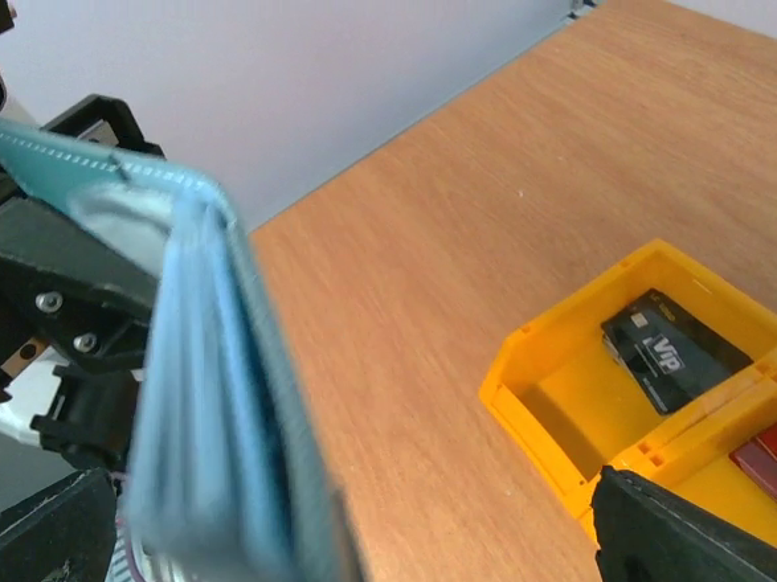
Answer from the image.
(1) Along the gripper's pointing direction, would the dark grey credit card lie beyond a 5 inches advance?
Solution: yep
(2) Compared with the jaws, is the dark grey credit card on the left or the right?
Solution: right
